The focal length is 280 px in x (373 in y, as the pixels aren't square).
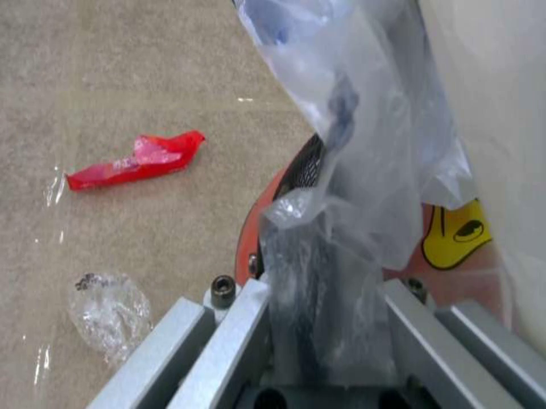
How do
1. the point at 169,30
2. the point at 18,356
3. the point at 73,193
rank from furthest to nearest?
the point at 169,30, the point at 73,193, the point at 18,356

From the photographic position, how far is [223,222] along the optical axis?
1.715 feet

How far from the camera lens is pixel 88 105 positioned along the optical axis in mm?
555

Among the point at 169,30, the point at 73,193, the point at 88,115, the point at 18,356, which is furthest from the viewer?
the point at 169,30

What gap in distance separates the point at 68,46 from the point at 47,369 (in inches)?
19.92

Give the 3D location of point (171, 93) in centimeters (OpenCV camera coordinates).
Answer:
(-22.6, -18.6, 61.9)

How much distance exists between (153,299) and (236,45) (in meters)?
0.538

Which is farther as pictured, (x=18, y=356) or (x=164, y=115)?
(x=164, y=115)

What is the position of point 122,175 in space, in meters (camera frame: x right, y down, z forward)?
(-0.267, -0.039, 0.492)

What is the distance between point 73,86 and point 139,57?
0.476 feet

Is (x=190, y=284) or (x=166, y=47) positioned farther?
(x=166, y=47)

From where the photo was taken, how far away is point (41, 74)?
1.830ft

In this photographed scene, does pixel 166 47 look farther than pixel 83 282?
Yes

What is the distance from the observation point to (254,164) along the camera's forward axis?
1.957 feet

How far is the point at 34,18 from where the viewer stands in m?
0.611

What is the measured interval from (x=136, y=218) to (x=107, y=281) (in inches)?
4.58

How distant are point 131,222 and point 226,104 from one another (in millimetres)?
293

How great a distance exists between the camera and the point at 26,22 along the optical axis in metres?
0.601

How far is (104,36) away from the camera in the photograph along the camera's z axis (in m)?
0.642

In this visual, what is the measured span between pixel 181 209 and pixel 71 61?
0.361 metres

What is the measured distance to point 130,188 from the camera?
1.655 feet

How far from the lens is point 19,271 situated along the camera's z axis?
40.8 cm

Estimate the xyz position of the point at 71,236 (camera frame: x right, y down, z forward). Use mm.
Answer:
(-324, 38, 446)
